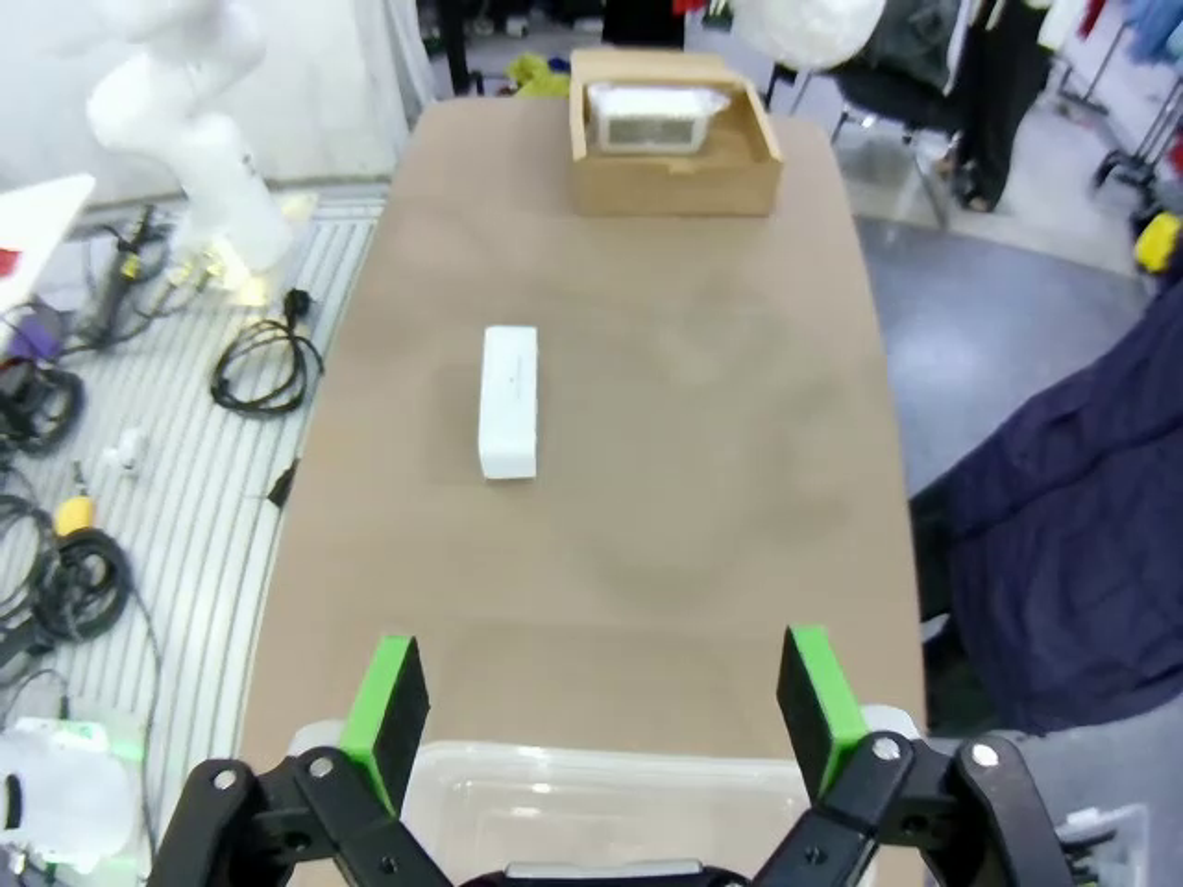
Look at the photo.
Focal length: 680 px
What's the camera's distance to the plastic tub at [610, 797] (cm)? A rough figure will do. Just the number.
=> 49
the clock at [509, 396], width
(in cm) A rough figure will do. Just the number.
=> 5
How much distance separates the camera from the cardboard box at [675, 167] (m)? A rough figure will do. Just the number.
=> 0.71
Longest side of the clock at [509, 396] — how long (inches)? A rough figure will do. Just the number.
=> 6
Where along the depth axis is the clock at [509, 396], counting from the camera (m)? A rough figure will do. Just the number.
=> 0.57
